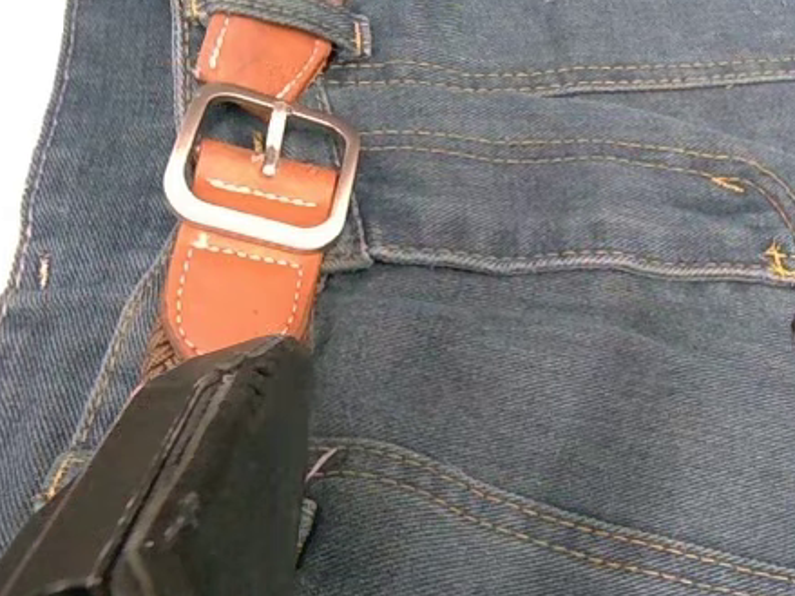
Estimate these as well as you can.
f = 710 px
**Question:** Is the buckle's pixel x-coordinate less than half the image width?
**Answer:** yes

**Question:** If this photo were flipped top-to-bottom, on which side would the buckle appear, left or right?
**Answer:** left

